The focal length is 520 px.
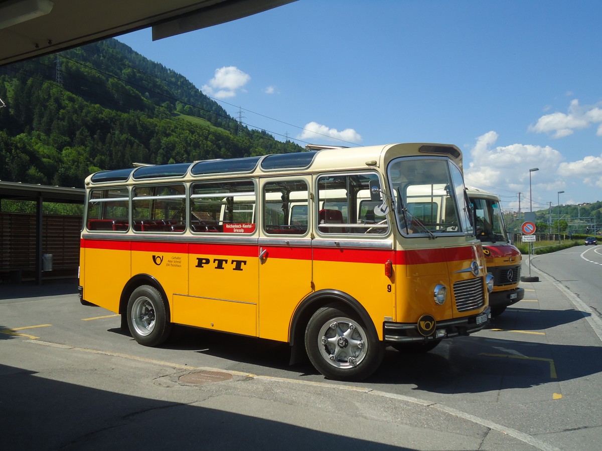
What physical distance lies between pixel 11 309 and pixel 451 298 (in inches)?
457

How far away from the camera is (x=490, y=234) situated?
1170 cm

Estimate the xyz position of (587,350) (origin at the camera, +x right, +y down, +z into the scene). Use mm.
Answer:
(4714, 2061, 8484)

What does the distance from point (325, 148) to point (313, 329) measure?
2.74 m

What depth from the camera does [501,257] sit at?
1081 cm

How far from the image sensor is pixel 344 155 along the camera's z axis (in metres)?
6.78

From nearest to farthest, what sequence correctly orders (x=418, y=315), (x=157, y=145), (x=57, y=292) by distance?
(x=418, y=315) < (x=57, y=292) < (x=157, y=145)

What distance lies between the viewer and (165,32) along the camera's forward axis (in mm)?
5684

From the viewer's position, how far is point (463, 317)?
658 centimetres

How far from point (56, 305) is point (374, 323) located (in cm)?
1090

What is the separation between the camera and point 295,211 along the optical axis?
714cm

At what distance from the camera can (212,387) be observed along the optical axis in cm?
639

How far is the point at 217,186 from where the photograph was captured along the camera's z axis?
8.12m

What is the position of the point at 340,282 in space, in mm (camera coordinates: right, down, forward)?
(509, 726, 6570)

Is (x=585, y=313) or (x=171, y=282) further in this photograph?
(x=585, y=313)

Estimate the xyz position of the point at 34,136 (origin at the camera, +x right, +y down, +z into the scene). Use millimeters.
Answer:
(-35454, -11862, 68625)

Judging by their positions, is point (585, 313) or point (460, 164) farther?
point (585, 313)

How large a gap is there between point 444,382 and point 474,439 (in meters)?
1.99

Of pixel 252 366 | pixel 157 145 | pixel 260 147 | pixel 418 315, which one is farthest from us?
pixel 157 145

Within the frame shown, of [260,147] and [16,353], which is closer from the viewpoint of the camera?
[16,353]

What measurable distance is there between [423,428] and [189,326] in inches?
187

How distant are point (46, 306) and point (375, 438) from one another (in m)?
11.8

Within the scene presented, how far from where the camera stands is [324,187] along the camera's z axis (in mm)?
6871
